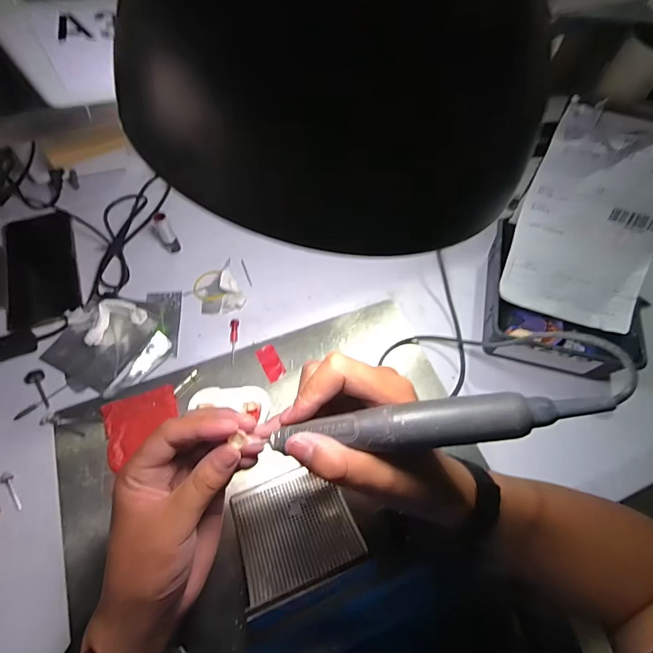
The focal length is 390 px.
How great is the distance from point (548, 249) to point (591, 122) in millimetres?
128

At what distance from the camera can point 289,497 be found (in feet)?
1.20

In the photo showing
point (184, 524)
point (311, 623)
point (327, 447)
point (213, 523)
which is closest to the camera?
point (327, 447)

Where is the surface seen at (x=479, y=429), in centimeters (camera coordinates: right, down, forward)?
(8.5, 5.7, 21.7)

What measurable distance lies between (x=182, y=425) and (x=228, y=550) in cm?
16.0

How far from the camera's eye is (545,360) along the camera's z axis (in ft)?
1.41

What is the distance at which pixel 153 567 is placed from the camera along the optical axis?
24.6cm

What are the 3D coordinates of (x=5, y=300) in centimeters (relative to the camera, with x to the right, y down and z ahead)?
(-37.5, -3.0, 45.6)

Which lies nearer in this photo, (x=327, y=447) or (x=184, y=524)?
(x=327, y=447)

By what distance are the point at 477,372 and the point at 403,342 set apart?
3.54 inches

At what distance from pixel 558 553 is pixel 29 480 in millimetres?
472

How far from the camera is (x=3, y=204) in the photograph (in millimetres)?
530

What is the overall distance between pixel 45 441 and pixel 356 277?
1.261 ft

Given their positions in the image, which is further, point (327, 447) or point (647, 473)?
point (647, 473)

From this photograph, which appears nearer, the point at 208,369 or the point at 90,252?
the point at 208,369

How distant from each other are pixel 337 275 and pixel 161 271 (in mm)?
227

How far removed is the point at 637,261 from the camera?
0.42 metres

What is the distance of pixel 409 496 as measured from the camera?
0.24 metres

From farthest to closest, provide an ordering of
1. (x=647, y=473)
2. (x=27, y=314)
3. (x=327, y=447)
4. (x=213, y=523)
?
(x=27, y=314), (x=647, y=473), (x=213, y=523), (x=327, y=447)

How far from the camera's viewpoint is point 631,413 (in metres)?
0.42

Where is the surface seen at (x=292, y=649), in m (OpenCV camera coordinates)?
(-0.030, 0.287, 0.348)

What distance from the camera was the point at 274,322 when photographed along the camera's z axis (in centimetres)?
46.6

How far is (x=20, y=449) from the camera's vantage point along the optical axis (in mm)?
384
